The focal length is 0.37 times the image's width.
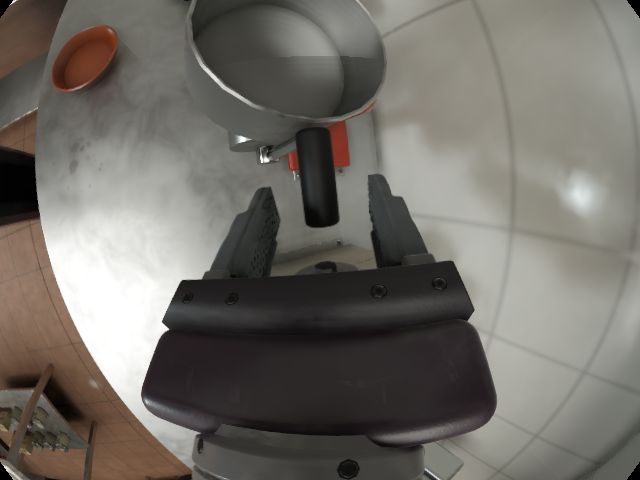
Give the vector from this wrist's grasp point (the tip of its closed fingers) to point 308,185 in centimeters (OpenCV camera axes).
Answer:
(-0.8, -0.4, -1.9)

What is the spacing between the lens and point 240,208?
1.206 ft

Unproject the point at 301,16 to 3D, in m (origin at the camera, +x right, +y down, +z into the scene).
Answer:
(-0.018, -0.217, 0.154)

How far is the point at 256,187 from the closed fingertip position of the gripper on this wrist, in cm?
25.5

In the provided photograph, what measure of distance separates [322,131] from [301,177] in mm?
30

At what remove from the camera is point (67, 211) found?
0.695ft

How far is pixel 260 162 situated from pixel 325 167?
0.10m

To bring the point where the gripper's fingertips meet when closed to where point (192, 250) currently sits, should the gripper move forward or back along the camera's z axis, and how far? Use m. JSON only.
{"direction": "forward", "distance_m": 0.187}

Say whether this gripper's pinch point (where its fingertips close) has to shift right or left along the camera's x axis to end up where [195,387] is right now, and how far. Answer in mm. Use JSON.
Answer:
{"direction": "left", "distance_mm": 32}

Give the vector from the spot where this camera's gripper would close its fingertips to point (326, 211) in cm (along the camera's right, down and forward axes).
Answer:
(0.3, 1.1, -1.6)

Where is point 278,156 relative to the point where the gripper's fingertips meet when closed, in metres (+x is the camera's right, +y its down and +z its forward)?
(-0.035, -0.041, 0.030)

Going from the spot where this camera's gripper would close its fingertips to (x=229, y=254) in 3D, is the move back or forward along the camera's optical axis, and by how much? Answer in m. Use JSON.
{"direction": "back", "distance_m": 0.054}

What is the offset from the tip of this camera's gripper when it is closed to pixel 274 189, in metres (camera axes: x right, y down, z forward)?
(-0.079, -0.060, 0.240)

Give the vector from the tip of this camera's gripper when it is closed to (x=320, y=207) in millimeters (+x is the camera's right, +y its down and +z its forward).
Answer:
(-1, 8, -17)

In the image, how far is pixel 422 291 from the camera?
0.06 meters

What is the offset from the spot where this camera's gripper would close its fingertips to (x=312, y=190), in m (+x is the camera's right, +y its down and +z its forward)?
(-0.005, -0.001, -0.019)

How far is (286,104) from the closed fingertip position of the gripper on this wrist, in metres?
0.09

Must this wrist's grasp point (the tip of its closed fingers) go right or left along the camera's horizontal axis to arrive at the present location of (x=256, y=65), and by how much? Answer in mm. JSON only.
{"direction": "left", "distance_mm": 53}

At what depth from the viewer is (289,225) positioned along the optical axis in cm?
41.7

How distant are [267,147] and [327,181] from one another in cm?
9.8
